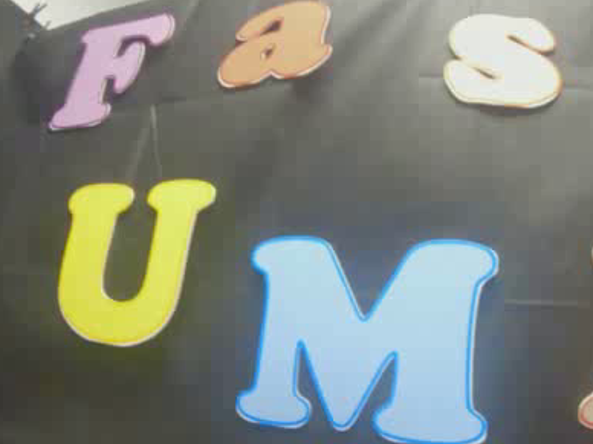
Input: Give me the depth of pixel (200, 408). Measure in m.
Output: About 0.668 meters
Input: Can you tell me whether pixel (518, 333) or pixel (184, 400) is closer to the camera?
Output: Pixel (518, 333)
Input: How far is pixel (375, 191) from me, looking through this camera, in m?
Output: About 0.692 meters
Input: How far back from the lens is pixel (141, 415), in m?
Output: About 0.683 meters
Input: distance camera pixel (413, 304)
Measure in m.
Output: About 0.616 meters
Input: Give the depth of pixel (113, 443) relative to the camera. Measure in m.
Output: About 0.675 meters
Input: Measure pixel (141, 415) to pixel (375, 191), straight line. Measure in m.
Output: About 0.524 meters
